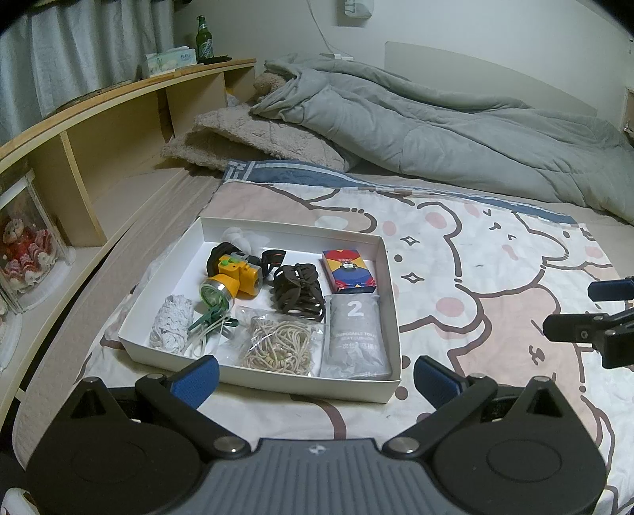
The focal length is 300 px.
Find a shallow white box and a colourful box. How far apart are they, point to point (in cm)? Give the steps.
Shallow white box: at (181, 272), depth ≈ 43.7 cm
Colourful box: at (348, 274), depth ≈ 44.1 cm
Offset across the image ≈ 26.3 cm
Depth offset = 44.1 − 43.7 = 0.4 cm
Straight-line distance = √(offset across the image² + depth offset²) = √(26.3² + 0.4²) = 26.3 cm
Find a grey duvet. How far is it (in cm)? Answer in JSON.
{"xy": [489, 144], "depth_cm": 70.6}
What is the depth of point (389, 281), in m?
0.401
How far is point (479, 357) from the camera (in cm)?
34.5
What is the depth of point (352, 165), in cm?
80.1
